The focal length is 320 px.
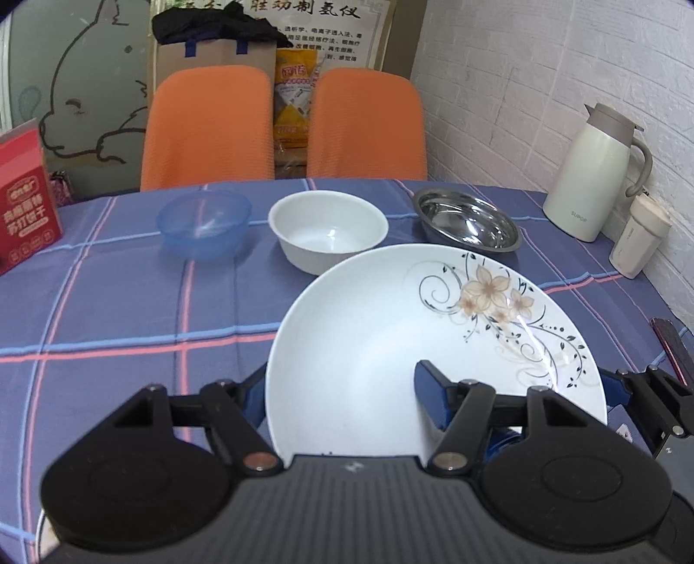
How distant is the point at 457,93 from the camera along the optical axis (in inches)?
36.27

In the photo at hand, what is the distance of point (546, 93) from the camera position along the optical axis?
593mm

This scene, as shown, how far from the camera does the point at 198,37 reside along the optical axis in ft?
2.308

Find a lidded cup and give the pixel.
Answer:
[640, 241]

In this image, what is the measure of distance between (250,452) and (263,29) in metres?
1.170

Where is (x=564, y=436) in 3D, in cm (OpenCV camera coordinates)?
(5.0, 3.6, 6.1)

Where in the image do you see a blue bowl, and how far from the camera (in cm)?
[204,224], 33.5 cm

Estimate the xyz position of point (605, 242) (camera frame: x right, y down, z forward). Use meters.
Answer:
(0.506, -0.093, 0.515)

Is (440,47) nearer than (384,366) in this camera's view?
No

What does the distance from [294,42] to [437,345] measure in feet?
4.241

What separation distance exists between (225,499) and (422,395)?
0.342 ft

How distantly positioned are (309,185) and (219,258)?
0.199 meters

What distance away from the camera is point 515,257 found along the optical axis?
40.2 cm

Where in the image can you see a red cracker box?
[26, 204]

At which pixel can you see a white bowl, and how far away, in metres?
[328,230], 0.351 metres

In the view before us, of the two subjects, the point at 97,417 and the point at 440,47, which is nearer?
the point at 97,417

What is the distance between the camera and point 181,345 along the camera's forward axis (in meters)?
0.225

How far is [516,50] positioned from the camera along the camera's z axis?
24.80 inches

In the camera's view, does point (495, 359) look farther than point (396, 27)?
No

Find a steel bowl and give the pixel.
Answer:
[469, 224]

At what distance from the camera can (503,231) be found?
37.9 centimetres

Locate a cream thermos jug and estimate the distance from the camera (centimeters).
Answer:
(594,174), 42.6 centimeters

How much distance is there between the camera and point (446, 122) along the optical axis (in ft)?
3.314
